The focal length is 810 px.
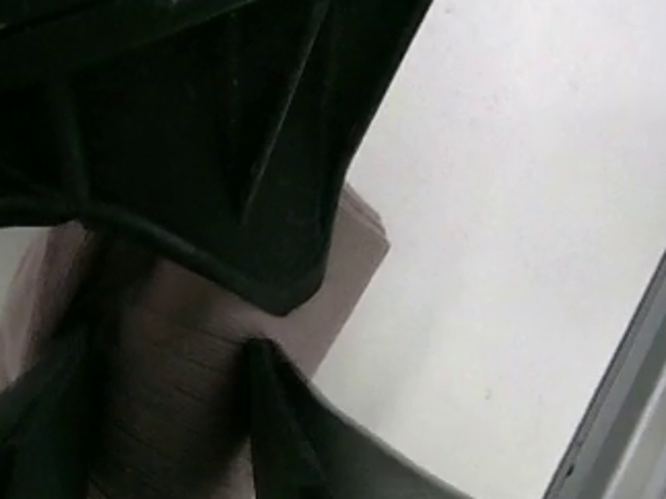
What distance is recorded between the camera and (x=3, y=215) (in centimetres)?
7.3

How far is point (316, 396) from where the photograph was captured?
11.2 cm

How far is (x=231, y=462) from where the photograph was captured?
0.148m

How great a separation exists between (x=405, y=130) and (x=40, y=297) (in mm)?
110

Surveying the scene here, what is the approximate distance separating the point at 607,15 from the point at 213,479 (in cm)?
19.1

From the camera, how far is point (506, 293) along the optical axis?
0.742ft

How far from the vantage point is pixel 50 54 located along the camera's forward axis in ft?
0.214

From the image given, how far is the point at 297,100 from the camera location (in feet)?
0.378

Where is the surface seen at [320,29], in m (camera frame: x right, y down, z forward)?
(-0.002, -0.029, 0.108)

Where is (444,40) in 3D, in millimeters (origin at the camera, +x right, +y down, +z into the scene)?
(29, -57, 228)

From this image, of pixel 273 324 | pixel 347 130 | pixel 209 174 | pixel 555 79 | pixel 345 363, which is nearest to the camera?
pixel 209 174

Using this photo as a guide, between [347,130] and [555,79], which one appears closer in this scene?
[347,130]

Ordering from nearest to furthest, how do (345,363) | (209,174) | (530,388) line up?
(209,174) → (345,363) → (530,388)

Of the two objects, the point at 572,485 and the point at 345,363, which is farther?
the point at 572,485

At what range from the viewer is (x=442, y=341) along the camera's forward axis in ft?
0.701

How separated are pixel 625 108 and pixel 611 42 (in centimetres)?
2.1

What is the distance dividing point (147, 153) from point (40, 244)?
0.238 feet

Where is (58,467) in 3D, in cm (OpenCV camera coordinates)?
(-3.7, 2.9, 10.4)

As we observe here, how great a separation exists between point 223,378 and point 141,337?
17 millimetres

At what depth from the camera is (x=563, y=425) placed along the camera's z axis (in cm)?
22.9

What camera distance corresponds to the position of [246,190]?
116 mm

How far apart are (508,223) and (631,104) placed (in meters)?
0.063

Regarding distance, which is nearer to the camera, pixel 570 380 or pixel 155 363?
pixel 155 363
